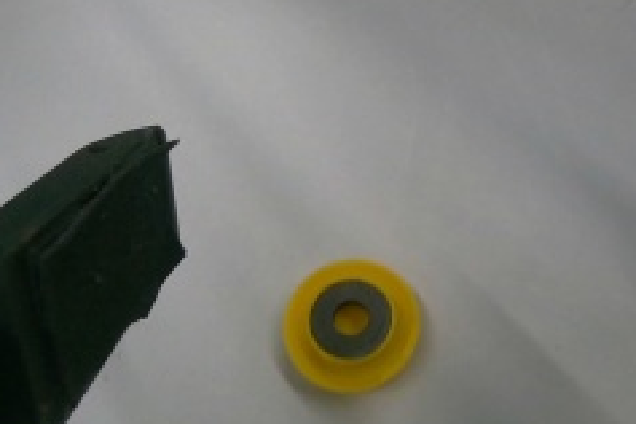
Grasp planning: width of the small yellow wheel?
1.2 in wide.
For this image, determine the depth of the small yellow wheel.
Approximately 5.1 in.
